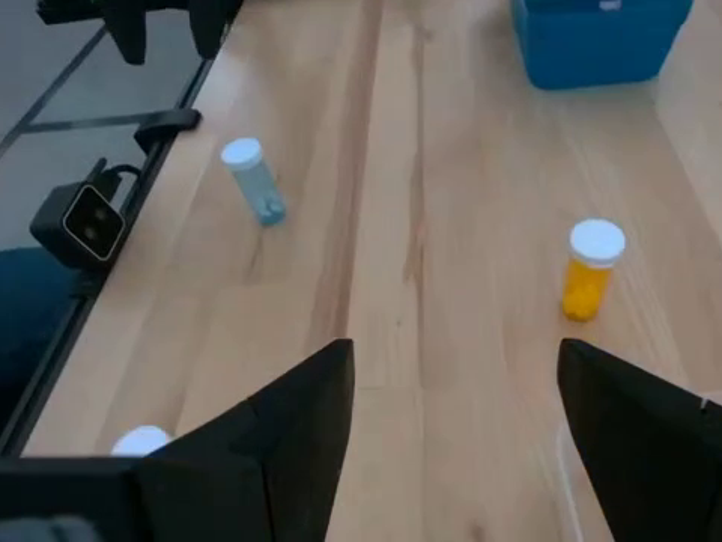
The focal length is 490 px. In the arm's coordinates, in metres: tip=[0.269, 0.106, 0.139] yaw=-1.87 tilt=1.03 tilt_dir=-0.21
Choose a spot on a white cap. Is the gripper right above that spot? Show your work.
White cap: pixel (597, 240)
Going straight down, the gripper lands at: (481, 510)
Offset right in the image: about 0.069 m
Offset up in the image: about 0.108 m
Image right, in the arm's axes = (cos(yaw), sin(yaw)) = (cos(-1.87), sin(-1.87)) = (-0.295, -0.956)
Image up, in the arm's axes = (-sin(yaw), cos(yaw)) = (0.956, -0.295)
Move = offset right * image right + offset up * image up = 0.069 * (-0.295, -0.956) + 0.108 * (0.956, -0.295) = (0.083, -0.098) m
New position = tip + move = (0.269, 0.106) + (0.083, -0.098) = (0.352, 0.008) m
Distance to move = sqrt(0.083^2 + (-0.098)^2) = 0.128 m
Lined up (within 0.02 m)? 0.128 >= 0.02, so no
